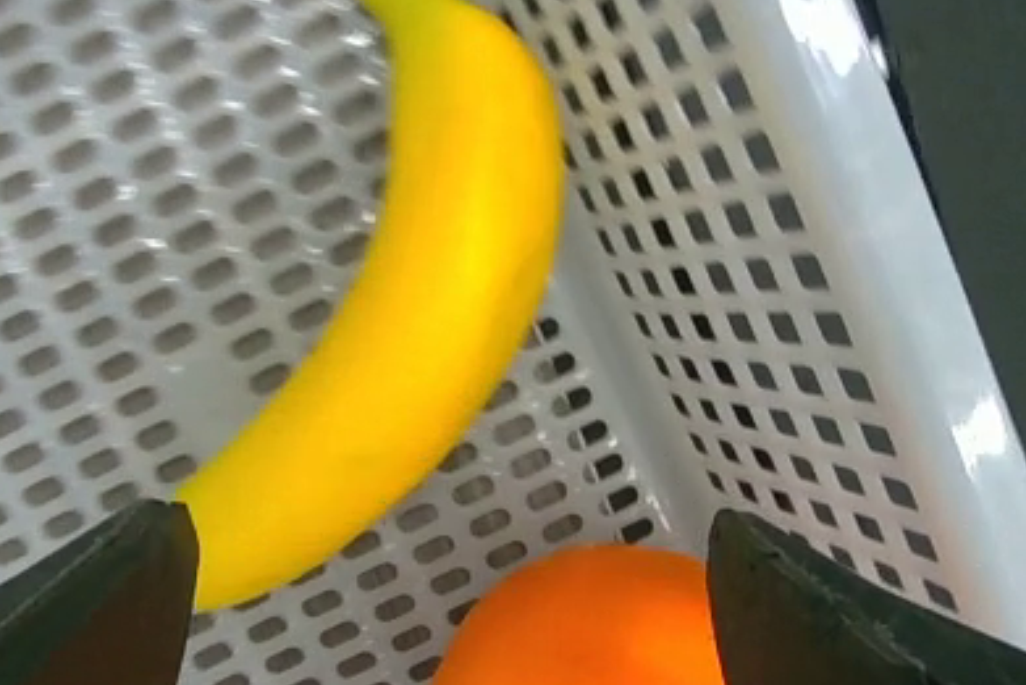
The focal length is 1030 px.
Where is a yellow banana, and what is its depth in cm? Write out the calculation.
Location: (426, 332)
Edge pixels: (309, 569), (474, 7)
Span in pixels = sqrt((474 - 309)**2 + (569 - 7)**2) = 586 px
Physical span ~ 11.6 cm
Depth = focal length * physical span / span in pixels = 1030 * 11.6 / 586 = 20.4 cm
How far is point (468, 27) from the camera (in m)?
0.194
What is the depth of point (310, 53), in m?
0.232
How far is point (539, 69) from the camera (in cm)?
20.2
